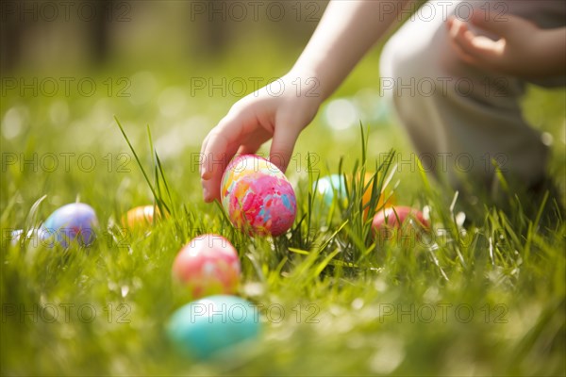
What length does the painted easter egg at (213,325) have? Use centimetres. Somewhere around 5.4 cm.
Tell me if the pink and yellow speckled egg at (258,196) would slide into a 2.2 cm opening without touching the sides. nope
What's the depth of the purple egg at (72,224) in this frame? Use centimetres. The depth is 75.2 cm.
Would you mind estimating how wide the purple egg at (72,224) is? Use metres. Somewhere near 0.044 m.
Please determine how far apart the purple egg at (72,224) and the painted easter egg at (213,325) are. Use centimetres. About 22.3 cm, straight-line.
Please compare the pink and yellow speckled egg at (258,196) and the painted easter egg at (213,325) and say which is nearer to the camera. The painted easter egg is nearer the lens.
